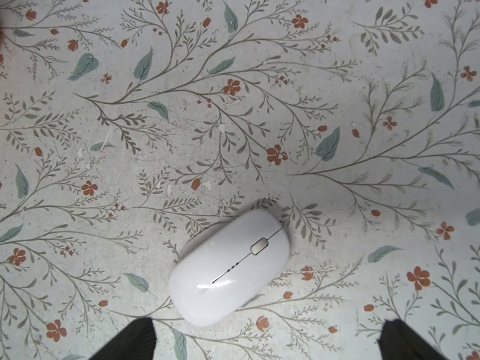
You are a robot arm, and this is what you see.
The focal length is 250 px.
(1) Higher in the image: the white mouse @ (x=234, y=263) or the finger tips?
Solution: the white mouse @ (x=234, y=263)
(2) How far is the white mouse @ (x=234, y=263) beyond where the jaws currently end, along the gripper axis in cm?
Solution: 9.5cm
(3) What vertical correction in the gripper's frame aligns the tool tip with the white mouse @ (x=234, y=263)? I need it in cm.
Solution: down by 5.4cm
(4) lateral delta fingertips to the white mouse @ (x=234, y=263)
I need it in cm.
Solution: left by 3.1cm
